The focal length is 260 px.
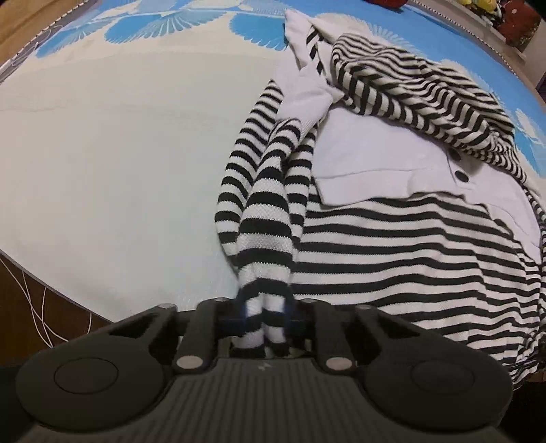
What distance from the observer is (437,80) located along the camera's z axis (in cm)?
25.4

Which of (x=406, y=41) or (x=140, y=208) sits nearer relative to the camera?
(x=140, y=208)

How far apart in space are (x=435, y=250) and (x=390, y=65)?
25.9 centimetres

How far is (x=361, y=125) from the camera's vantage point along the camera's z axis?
25.3cm

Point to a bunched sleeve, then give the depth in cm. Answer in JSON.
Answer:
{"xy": [266, 218], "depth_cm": 15.8}

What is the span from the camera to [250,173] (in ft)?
0.671

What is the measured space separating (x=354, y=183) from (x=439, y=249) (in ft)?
0.335

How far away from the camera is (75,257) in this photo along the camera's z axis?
6.87 inches

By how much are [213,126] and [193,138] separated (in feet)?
0.078

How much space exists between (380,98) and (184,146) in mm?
221

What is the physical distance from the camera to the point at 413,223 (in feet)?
0.668

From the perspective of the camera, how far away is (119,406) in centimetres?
3.8

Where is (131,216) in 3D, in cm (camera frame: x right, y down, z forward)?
(-11.4, -0.9, 19.3)

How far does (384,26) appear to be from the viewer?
1.417 feet

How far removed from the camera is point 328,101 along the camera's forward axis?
23.9 centimetres

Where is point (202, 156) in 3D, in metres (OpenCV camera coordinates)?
(-0.059, -0.065, 0.222)

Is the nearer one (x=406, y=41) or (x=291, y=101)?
(x=291, y=101)

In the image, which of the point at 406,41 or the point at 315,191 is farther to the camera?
the point at 406,41

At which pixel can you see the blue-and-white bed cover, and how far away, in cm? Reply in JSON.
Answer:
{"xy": [119, 153], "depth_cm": 21.9}
